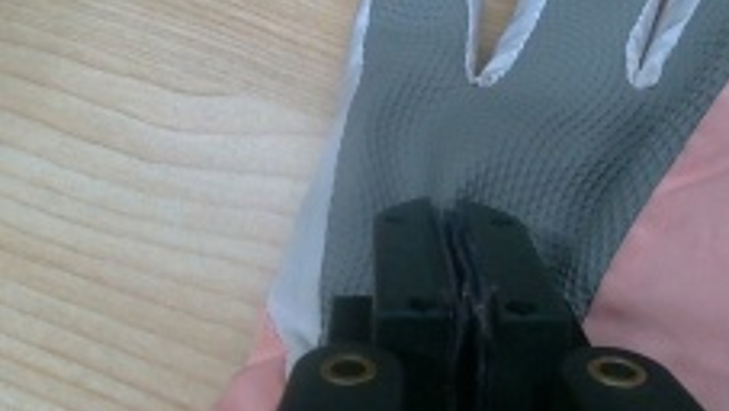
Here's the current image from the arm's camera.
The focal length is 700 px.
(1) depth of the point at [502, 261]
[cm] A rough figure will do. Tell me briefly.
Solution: About 9 cm from the camera.
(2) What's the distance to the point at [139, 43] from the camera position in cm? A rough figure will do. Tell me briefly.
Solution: 17 cm, roughly.
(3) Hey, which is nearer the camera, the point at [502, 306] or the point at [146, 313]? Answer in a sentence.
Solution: The point at [502, 306] is the nearer one.
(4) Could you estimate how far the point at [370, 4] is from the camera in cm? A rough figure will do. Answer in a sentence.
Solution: The point at [370, 4] sits about 13 cm away.
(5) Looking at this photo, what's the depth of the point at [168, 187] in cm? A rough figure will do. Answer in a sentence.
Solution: It's 15 cm away.
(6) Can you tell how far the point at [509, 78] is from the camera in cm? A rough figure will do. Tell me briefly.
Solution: About 12 cm.
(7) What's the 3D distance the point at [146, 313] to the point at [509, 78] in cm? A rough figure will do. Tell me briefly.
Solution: Around 8 cm, point to point.
